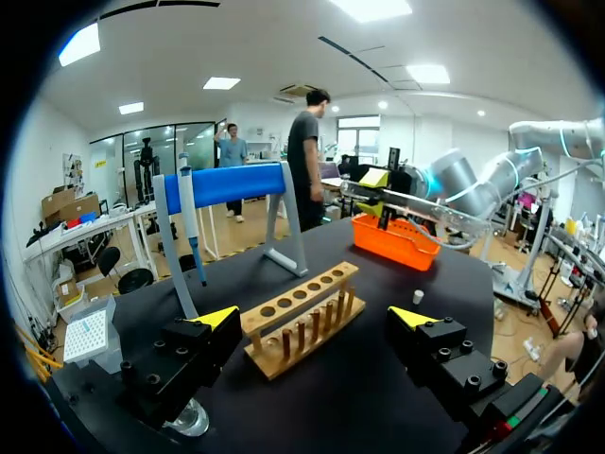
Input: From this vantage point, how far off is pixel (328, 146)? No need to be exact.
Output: It's roughly 3.5 m from the lens.
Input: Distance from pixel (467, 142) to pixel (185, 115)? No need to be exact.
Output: Around 7.3 m, point to point.
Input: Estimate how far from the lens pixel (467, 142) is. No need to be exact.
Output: The camera is 3.4 m from pixel (467, 142).
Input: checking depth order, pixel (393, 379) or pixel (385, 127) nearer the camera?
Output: It looks like pixel (393, 379) is nearer.
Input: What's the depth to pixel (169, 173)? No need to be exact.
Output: Approximately 4.3 m.
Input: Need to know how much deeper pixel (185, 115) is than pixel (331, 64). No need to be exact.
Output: I'd say 1.7 m.
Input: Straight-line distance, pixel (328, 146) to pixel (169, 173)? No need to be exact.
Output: I get 4.3 m.
